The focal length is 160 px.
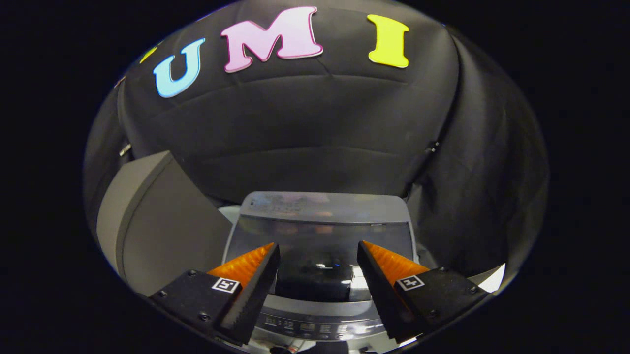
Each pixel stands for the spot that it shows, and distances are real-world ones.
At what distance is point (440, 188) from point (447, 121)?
25.3 cm

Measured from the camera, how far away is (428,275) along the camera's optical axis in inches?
2.37

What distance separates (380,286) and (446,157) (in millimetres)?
501

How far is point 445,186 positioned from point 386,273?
18.78 inches

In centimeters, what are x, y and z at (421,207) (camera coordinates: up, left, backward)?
(-12.4, -38.7, -50.2)

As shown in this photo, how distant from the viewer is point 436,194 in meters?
0.430

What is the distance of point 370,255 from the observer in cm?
11.4

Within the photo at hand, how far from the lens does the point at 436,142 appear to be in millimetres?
402

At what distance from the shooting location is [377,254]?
0.376 ft

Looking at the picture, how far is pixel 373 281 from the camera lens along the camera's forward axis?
3.41 inches

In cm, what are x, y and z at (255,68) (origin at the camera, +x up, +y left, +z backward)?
(27.9, 14.1, -23.6)

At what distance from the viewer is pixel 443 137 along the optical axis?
0.373 meters

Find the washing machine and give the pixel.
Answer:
(320, 245)

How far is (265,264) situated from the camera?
0.099 metres
